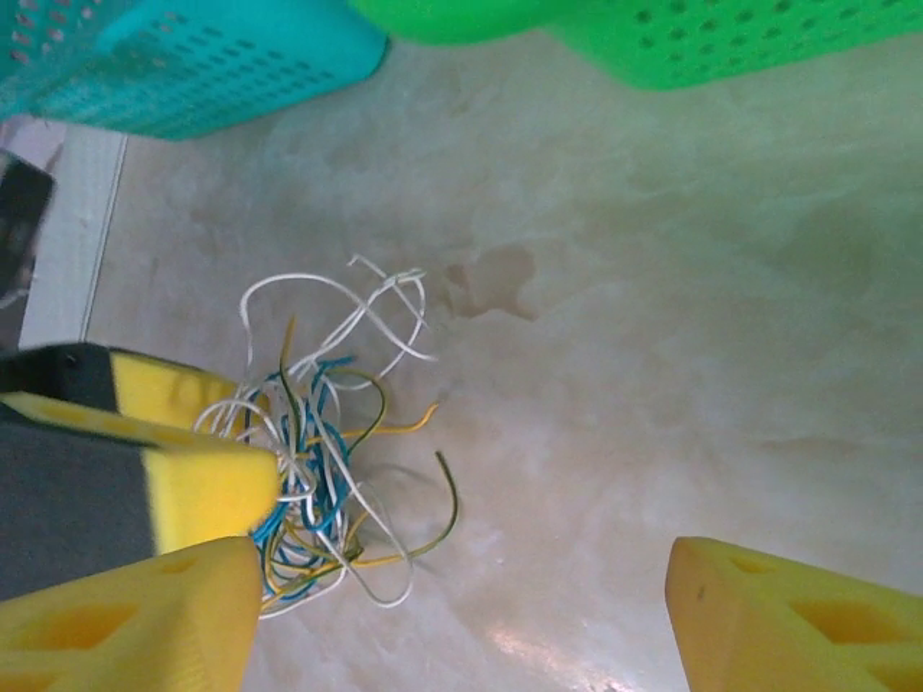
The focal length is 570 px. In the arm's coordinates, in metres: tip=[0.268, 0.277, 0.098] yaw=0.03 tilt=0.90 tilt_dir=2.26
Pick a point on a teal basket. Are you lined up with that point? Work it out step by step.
Teal basket: at (155, 68)
Going straight down, the gripper lands at: (650, 526)
Error right in the image ≈ -0.169 m
Error up in the image ≈ 0.182 m
Image right, in the arm's axes = (cos(yaw), sin(yaw)) = (cos(0.03), sin(0.03)) = (1.000, 0.030)
Image up, in the arm's axes = (-sin(yaw), cos(yaw)) = (-0.030, 1.000)
Move = error right × image right + error up × image up = -0.169 × (1.000, 0.030) + 0.182 × (-0.030, 1.000) = (-0.174, 0.177) m
Target = tip + move = (0.268, 0.277) + (-0.174, 0.177) = (0.094, 0.454) m
Distance to move = √((-0.174)² + 0.177²) = 0.248 m
Lined up (within 0.02 m)? 0.248 ≥ 0.02, so no
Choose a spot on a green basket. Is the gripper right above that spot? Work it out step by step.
Green basket: at (668, 43)
Going straight down, the gripper lands at: (650, 526)
Error right in the image ≈ 0.028 m
Error up in the image ≈ 0.118 m
Image right, in the arm's axes = (cos(yaw), sin(yaw)) = (cos(0.03), sin(0.03)) = (1.000, 0.030)
Image up, in the arm's axes = (-sin(yaw), cos(yaw)) = (-0.030, 1.000)
Move = error right × image right + error up × image up = 0.028 × (1.000, 0.030) + 0.118 × (-0.030, 1.000) = (0.024, 0.119) m
Target = tip + move = (0.268, 0.277) + (0.024, 0.119) = (0.292, 0.396) m
Distance to move = √(0.024² + 0.119²) = 0.121 m
Lined up (within 0.02 m)? 0.121 ≥ 0.02, so no
